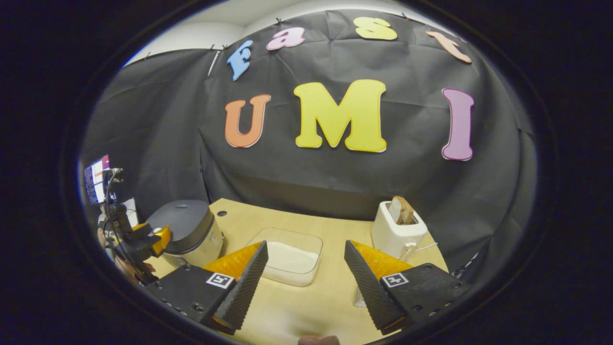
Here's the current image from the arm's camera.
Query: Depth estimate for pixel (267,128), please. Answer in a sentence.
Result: The camera is separated from pixel (267,128) by 67.8 cm.
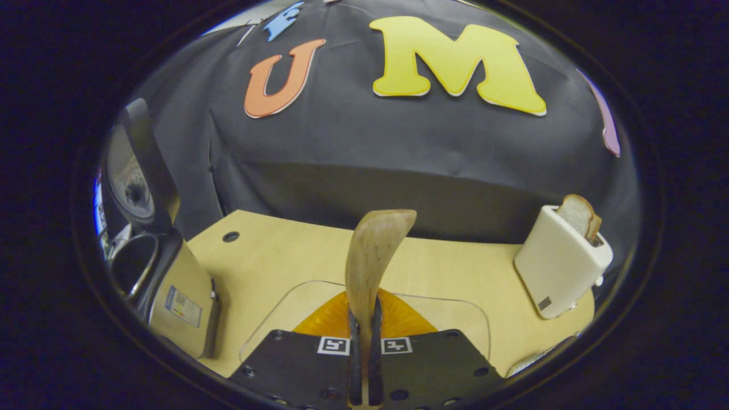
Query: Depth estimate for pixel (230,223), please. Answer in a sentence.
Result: The camera is separated from pixel (230,223) by 56.4 cm.
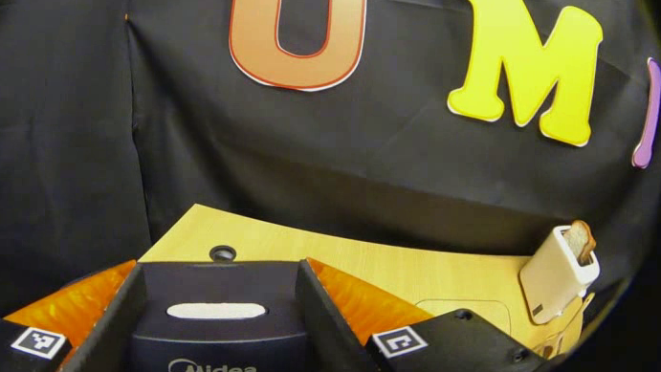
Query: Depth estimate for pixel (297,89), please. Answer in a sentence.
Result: The camera is separated from pixel (297,89) by 53.2 cm.
